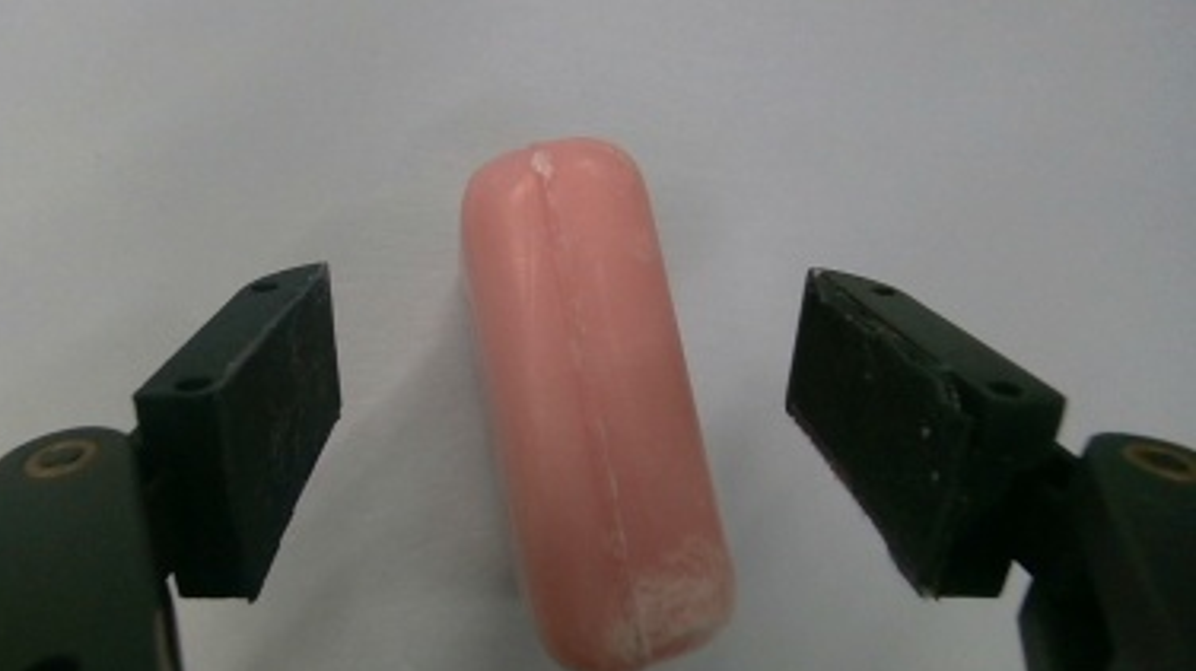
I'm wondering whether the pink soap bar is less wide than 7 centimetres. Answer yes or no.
Yes
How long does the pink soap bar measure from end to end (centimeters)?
7.5
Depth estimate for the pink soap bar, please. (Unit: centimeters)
9.3
